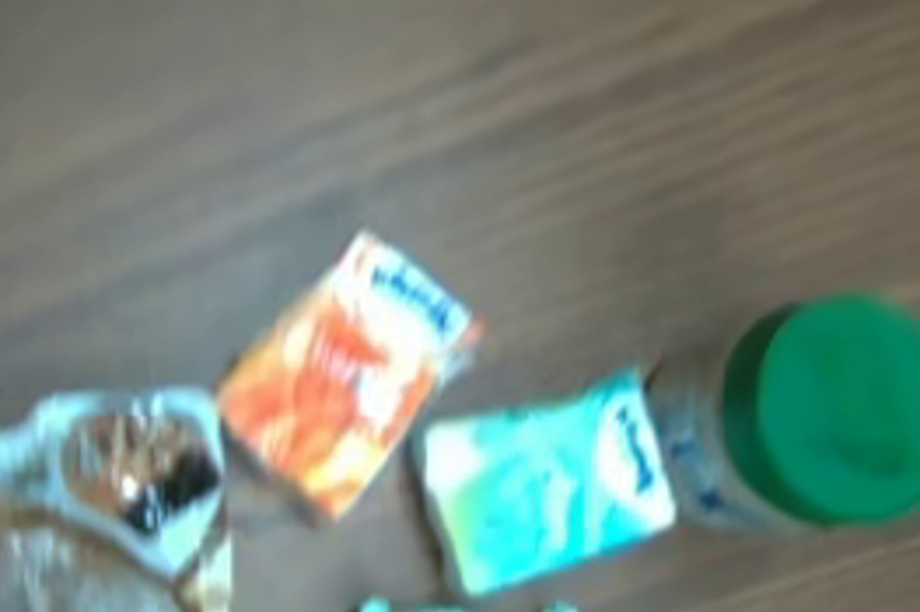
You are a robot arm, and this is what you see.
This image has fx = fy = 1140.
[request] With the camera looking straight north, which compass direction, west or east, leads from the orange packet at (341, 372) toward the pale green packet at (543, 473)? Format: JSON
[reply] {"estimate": "east"}
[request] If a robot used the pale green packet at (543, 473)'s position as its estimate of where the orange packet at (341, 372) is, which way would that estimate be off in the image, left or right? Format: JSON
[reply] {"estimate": "right"}
